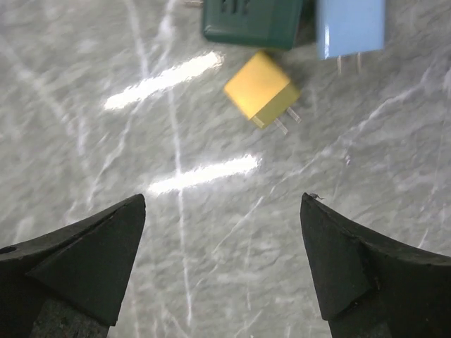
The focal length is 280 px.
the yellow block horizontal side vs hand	right
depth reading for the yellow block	20.1 cm
